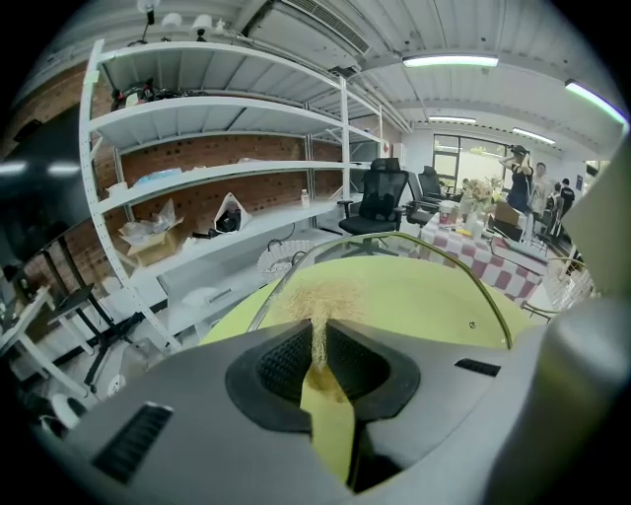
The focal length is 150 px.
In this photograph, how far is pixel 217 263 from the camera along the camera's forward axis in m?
1.403

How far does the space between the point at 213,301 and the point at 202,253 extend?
13.75 inches

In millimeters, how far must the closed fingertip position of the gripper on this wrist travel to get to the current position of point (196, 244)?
1010

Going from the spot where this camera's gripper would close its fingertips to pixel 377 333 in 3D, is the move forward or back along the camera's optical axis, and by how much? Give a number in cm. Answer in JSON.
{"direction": "back", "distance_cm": 3.0}

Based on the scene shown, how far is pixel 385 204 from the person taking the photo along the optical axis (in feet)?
4.993

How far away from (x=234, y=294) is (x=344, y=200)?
4.418 feet

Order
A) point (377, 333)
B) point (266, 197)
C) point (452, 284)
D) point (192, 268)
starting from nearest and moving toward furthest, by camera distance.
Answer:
point (377, 333) < point (452, 284) < point (192, 268) < point (266, 197)

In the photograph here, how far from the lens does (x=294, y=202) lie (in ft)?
5.981

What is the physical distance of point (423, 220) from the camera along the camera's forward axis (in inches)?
58.03

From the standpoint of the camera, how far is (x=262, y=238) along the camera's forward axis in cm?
172.2

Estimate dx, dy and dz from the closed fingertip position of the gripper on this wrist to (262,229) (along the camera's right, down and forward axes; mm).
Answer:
(-374, -180, 884)

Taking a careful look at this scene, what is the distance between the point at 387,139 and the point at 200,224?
5.046m

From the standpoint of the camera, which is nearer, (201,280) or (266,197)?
(201,280)

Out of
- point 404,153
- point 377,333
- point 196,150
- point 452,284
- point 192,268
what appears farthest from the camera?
point 404,153

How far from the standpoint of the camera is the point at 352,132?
1.489 meters

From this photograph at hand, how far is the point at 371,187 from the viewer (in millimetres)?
1608

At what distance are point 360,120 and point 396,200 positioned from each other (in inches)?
78.75

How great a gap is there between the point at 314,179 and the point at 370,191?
795 millimetres

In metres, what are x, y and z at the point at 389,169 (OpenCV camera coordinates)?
(0.830, -0.878, 1.452)

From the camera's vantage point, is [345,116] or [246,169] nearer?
[246,169]

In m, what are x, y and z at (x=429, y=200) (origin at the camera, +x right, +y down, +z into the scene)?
(1.489, -0.614, 1.625)

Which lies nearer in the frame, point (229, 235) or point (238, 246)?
point (229, 235)

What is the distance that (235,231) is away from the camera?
35.81 inches

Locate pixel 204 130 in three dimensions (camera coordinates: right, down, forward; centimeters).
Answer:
(-94.0, -99.1, 88.4)

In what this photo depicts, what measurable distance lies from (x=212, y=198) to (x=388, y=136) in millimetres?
4957

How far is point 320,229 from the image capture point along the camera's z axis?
7.388ft

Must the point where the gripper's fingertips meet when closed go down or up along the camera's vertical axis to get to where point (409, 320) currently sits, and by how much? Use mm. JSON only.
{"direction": "down", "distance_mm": 59}
